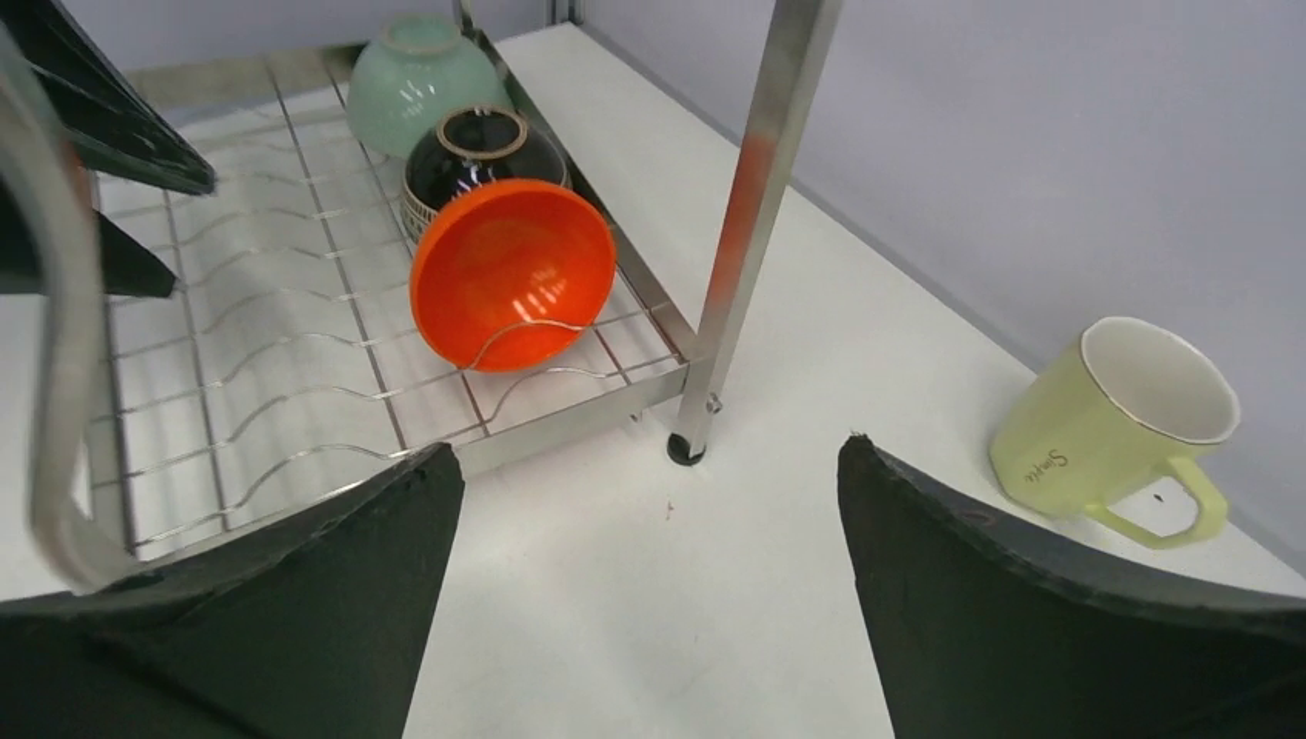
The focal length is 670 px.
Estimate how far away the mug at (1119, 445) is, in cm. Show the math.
Physical span ≈ 11.2 cm
Edge pixels: (1096, 519), (1157, 326)
Span in the image = √((1157 − 1096)² + (519 − 326)²) = 202 px
Depth = focal length × physical span ÷ span in the image = 670 × 11.2 ÷ 202 = 37.1 cm
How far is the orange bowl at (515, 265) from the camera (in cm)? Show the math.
Physical span ≈ 10.6 cm
Edge pixels: (512, 179), (512, 370)
Span in the image = 370 − 179 = 191 px
Depth = focal length × physical span ÷ span in the image = 670 × 10.6 ÷ 191 = 37.2 cm
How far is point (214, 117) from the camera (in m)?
0.48
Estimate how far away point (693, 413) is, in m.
0.37
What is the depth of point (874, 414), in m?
0.45
